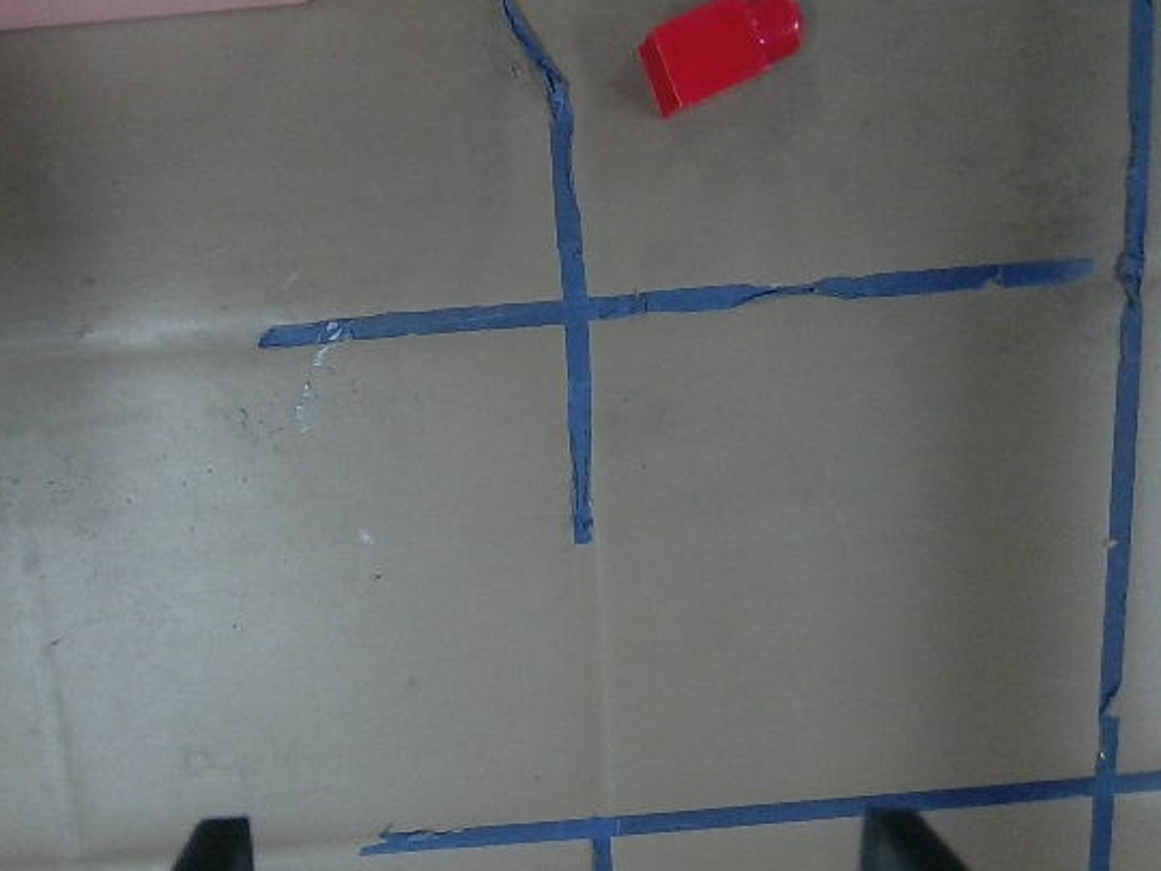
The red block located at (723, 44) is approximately 3.1 centimeters in width.
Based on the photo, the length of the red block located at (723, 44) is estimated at 6.0 centimeters.
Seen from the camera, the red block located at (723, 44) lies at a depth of 37.3 centimeters.
